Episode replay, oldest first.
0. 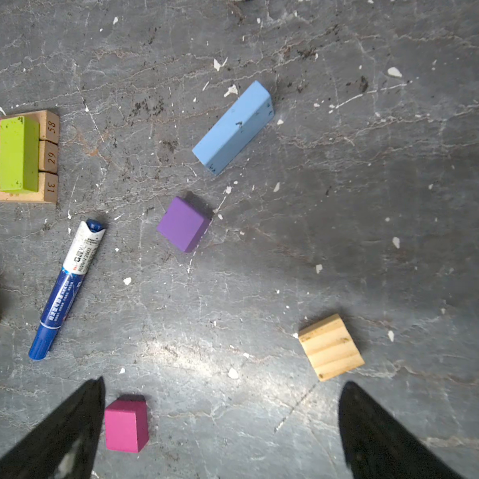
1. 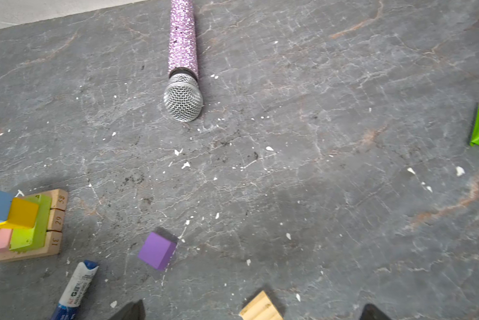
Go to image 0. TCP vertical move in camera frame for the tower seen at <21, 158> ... Up
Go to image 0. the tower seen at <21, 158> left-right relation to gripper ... Left
